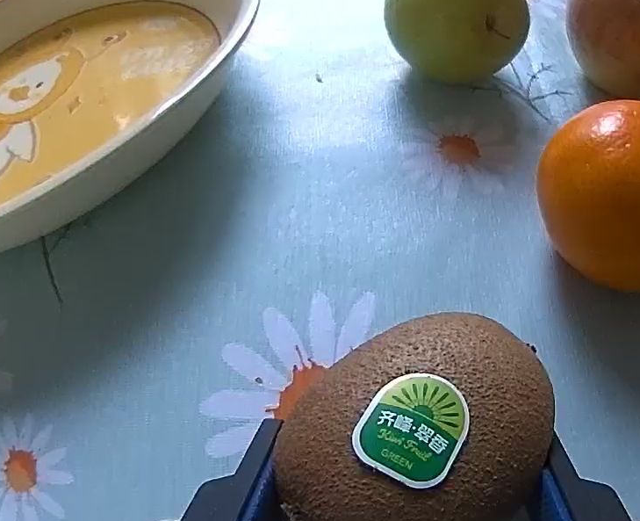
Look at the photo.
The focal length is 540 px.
**Find a large orange and give the pixel. Don't guess: give "absent" if it isn't shown.**
<633, 196>

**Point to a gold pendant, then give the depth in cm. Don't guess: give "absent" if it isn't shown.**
absent

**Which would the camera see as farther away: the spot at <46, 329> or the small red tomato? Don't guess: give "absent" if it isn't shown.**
absent

